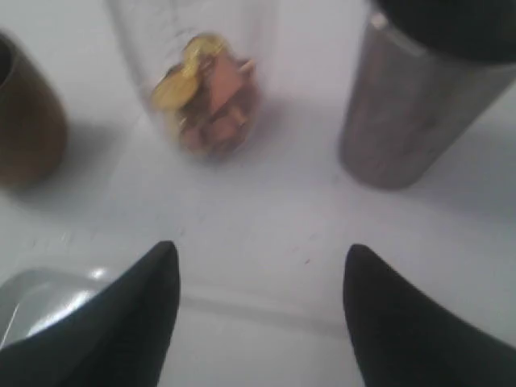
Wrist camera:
Say right or left: where are the gripper jaws relative to the measuring cup at pixel (201,89) in the photo?
right
The tumbler at pixel (419,105) is the target. Which way does the measuring cup at pixel (201,89) have to move in the image to reach it, right or left?
right
Based on this camera view, which vertical direction (down or up) increases the gripper's clearance from the tumbler at pixel (419,105)?
down
